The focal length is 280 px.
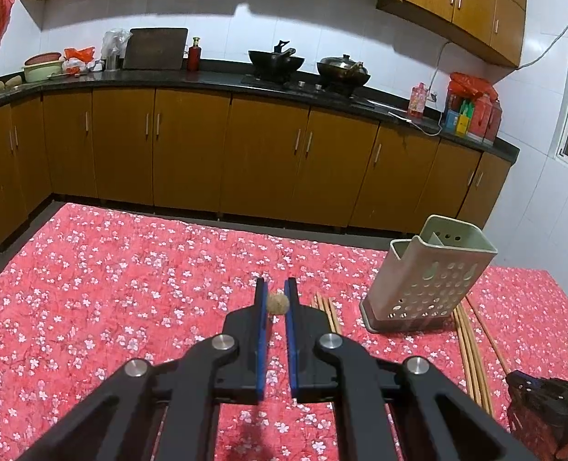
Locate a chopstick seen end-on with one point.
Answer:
(278,303)

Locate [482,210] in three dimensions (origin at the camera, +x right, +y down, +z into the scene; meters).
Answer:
(1.474, -0.129, 1.710)

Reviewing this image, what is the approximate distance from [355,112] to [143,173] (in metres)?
1.16

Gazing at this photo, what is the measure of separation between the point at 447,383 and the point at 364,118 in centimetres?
144.5

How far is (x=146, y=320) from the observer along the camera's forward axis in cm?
27.6

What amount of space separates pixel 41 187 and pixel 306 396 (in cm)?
191.1

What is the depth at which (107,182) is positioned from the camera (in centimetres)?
137.1

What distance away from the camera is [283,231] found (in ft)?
5.37

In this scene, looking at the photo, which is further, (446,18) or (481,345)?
(446,18)

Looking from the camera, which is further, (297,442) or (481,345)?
(481,345)

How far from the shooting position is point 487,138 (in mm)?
1614

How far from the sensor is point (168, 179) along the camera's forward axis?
1407mm

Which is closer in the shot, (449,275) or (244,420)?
(244,420)

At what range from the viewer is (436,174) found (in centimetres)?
151.8

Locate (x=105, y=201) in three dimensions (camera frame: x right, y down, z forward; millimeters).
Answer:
(-1088, -169, 1463)

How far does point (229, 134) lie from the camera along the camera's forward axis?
1302 mm

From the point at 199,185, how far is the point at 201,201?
10.1cm

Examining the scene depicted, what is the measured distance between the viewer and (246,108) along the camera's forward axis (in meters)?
1.24
